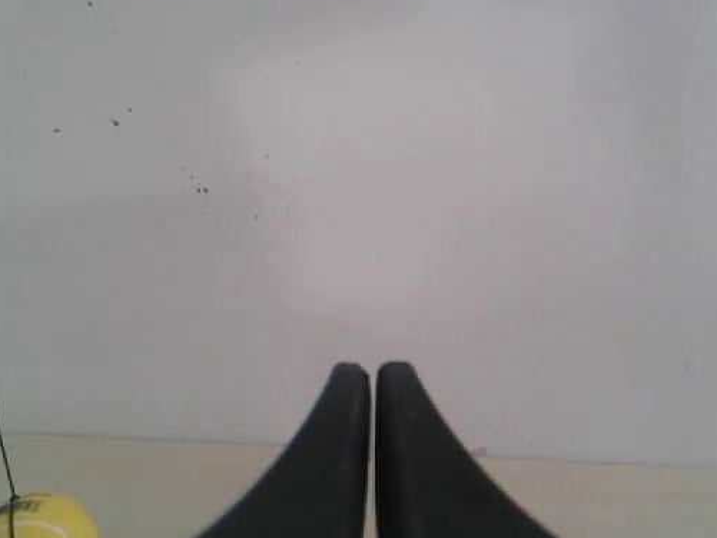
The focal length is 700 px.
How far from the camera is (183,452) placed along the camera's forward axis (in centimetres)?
88.6

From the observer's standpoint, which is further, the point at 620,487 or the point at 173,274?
the point at 173,274

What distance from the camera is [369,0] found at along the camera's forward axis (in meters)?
0.647

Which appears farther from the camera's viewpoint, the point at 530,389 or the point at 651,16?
the point at 530,389

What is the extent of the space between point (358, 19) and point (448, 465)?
62.7 centimetres

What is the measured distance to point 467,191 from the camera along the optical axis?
66.9cm

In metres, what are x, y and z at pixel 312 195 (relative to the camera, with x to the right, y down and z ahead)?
(-0.048, -0.077, 0.729)

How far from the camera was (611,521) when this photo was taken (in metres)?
0.612

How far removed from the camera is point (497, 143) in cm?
64.5

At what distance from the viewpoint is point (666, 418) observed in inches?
26.29

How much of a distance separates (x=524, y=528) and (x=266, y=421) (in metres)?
0.795

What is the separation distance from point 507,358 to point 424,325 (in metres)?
0.089

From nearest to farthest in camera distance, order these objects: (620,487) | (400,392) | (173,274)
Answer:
1. (400,392)
2. (620,487)
3. (173,274)

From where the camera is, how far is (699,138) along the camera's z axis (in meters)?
0.583

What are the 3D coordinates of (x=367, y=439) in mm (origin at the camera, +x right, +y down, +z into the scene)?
(1, 23, 95)

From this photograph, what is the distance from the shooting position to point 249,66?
71.1 cm

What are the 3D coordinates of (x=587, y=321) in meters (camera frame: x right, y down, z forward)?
(0.216, 0.049, 0.666)

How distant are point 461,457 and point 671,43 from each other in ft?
1.902

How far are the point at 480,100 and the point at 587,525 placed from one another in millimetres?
381

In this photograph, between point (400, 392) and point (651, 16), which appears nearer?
point (400, 392)

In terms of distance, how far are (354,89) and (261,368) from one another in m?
0.341

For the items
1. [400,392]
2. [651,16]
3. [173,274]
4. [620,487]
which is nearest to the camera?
[400,392]

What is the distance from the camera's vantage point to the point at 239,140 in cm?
74.1
